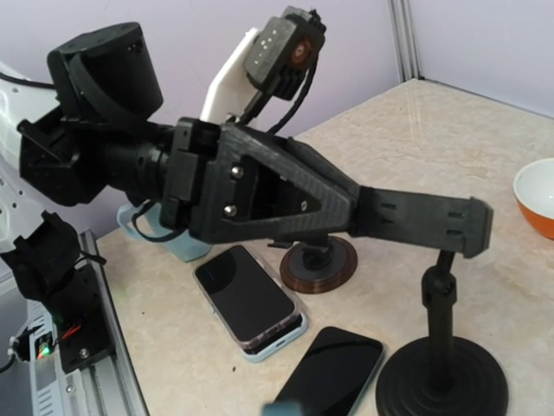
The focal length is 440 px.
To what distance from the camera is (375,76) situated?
35.49 inches

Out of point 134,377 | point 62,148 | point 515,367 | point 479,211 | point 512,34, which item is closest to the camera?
point 479,211

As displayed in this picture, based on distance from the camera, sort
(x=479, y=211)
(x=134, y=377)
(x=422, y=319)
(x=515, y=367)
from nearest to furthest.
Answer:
(x=479, y=211) < (x=515, y=367) < (x=422, y=319) < (x=134, y=377)

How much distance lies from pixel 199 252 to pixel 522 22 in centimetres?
61.8

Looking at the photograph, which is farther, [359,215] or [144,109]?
[144,109]

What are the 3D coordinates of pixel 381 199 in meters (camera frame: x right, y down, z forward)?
(0.057, -0.004, 0.228)

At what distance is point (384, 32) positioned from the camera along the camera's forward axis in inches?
34.17

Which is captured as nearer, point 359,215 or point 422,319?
point 359,215

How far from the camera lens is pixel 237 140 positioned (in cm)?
22.8

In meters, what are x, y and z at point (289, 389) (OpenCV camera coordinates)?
(0.015, 0.165, 0.386)

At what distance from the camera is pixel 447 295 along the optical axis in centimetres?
26.2

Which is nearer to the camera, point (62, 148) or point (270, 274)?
point (62, 148)

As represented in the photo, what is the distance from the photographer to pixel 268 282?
0.484m

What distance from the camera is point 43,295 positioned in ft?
1.611

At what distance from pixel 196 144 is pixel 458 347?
28.9 cm

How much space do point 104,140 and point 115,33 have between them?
0.080 metres

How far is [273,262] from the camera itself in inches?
21.55

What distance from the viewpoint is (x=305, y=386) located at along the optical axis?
38.5 cm

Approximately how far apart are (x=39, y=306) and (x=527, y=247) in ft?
2.155

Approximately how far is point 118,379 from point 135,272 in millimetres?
181

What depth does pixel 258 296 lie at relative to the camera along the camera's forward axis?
0.472 meters

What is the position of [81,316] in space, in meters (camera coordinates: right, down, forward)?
(-0.247, 0.140, 0.537)

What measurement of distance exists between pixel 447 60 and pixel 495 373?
0.678m
